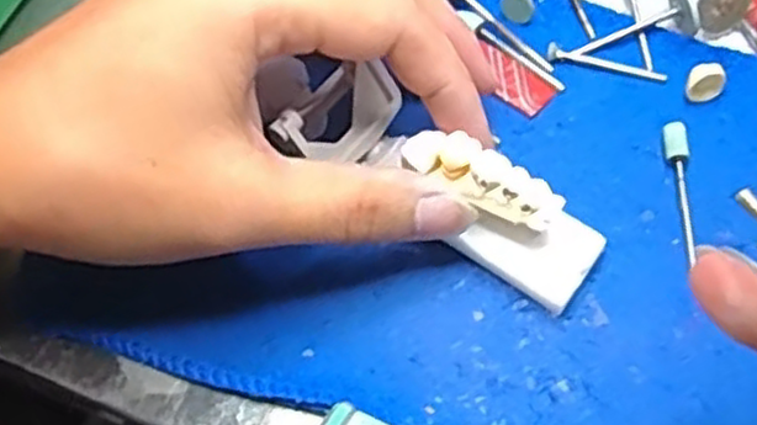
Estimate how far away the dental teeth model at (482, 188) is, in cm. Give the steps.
Opposite edges: (409, 138), (550, 225)
True span ≈ 4.5 cm
Apparent span = √((550 − 409)² + (225 − 138)²) = 166 px
Focal length ≈ 860 px
Depth = focal length × true span ÷ apparent span = 860 × 4.5 ÷ 166 = 23.3 cm
